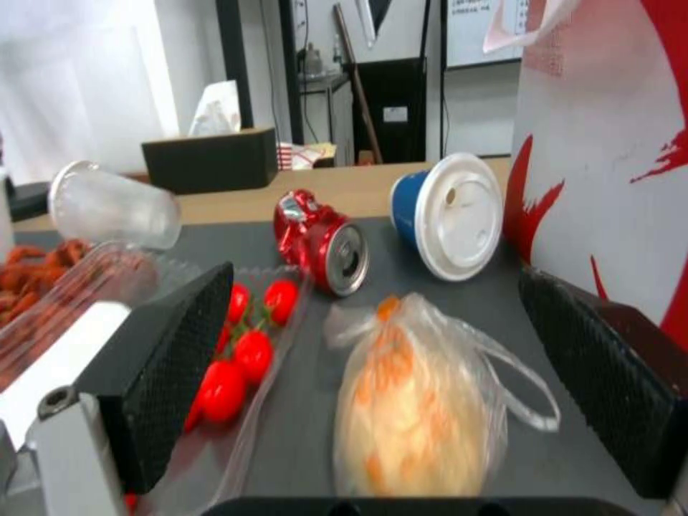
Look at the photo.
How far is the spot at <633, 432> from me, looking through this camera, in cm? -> about 7.6 cm
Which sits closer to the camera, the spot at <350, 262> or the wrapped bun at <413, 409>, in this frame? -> the wrapped bun at <413, 409>
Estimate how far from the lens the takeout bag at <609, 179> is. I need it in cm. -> about 21.3 cm
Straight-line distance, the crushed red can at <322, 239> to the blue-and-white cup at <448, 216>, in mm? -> about 115 mm
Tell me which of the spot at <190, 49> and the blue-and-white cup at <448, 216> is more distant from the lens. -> the spot at <190, 49>
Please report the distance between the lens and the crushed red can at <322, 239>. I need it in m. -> about 0.321 m
